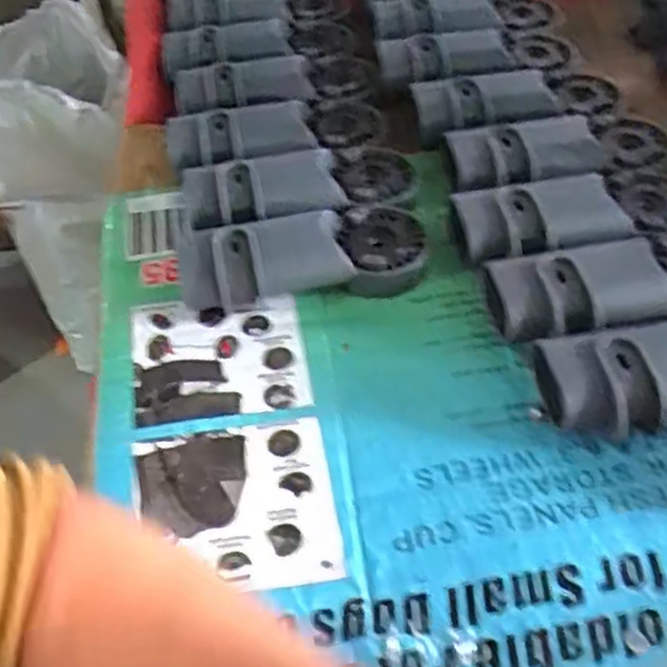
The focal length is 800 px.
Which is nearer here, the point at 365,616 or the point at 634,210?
the point at 365,616

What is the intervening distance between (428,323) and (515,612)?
7.46 inches

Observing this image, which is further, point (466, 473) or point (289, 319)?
point (289, 319)

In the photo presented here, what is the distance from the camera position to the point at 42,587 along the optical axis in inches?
10.40

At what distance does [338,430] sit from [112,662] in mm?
215

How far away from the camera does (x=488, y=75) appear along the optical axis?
2.091 feet

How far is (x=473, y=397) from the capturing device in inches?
18.55

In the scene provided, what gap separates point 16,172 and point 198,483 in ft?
2.728

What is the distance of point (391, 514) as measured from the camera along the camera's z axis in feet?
1.385

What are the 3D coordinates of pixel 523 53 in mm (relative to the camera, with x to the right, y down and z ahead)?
(159, -234, 678)

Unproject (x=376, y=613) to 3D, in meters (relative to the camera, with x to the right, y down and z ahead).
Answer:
(0.021, 0.135, 0.387)

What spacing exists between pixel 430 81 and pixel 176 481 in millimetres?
379

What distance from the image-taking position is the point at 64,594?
0.867 ft

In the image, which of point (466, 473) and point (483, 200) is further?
point (483, 200)

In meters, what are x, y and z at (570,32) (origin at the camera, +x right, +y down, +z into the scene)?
(0.213, -0.271, 0.732)

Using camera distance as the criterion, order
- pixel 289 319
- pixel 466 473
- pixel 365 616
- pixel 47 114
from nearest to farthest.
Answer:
1. pixel 365 616
2. pixel 466 473
3. pixel 289 319
4. pixel 47 114

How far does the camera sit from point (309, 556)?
0.405 m

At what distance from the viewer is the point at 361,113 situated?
63.3cm

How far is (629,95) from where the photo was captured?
664 mm

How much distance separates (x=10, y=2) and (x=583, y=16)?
76.5 cm

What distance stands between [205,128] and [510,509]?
14.09 inches

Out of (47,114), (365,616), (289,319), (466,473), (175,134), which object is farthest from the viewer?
(47,114)

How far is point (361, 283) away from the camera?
519 millimetres
